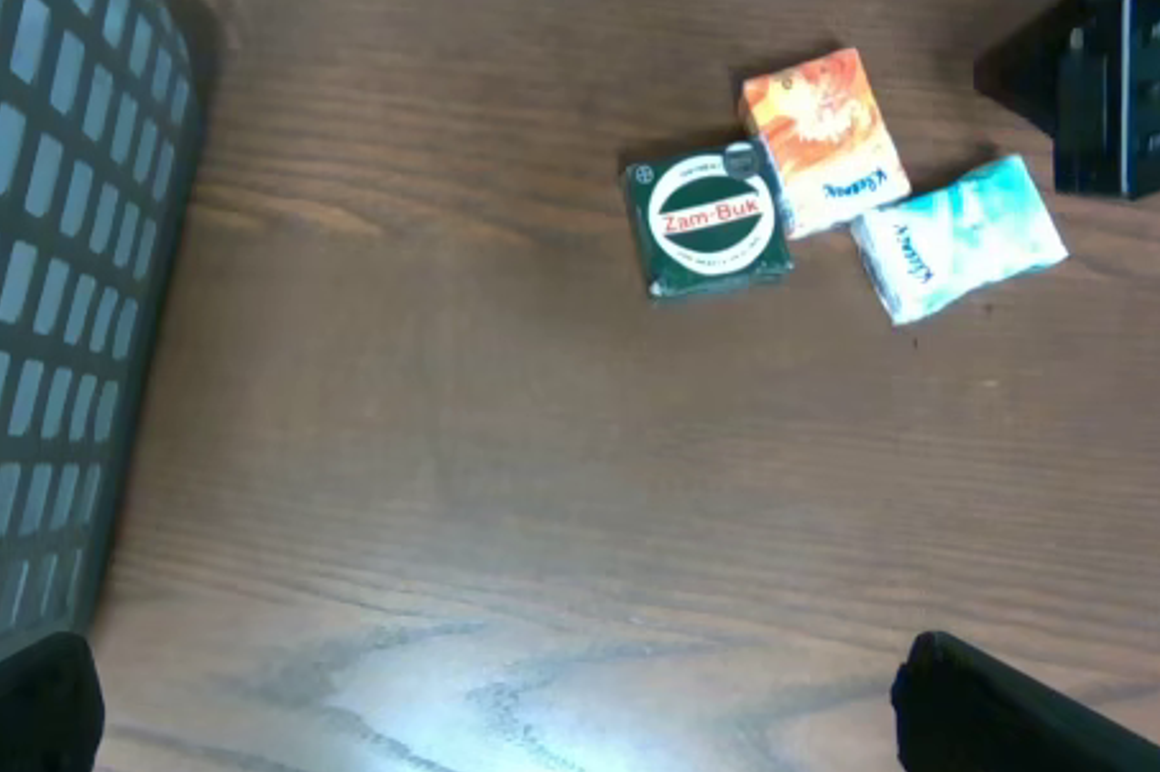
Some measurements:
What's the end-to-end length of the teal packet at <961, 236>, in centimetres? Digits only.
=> 7.6
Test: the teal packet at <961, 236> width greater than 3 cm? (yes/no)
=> Yes.
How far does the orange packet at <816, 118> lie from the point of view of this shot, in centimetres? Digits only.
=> 37.1
